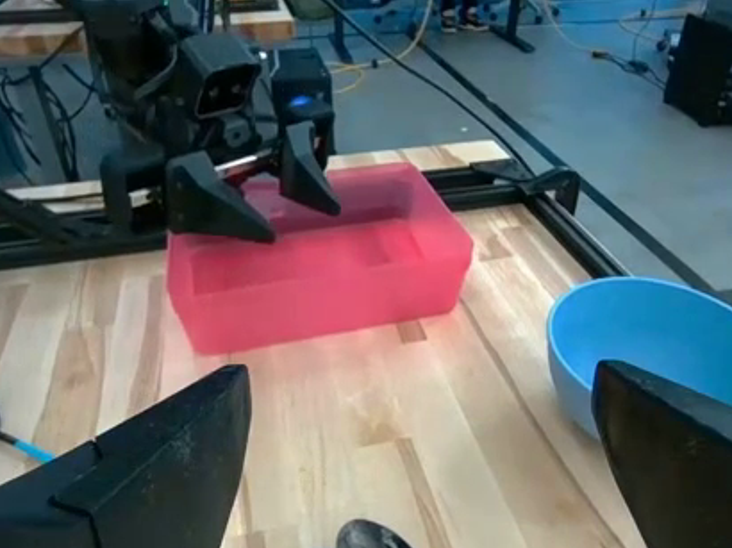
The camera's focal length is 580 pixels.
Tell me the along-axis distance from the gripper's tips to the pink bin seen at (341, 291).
34.6 centimeters ahead.
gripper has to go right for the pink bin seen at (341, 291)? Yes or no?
no
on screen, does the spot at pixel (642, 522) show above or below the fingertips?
In the picture, the spot at pixel (642, 522) is below the fingertips.
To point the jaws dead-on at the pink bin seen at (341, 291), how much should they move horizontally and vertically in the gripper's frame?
Shift 4.4 centimeters to the left and 10.8 centimeters down.
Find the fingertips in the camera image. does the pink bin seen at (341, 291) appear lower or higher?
In the camera image, the pink bin seen at (341, 291) appears higher than the fingertips.
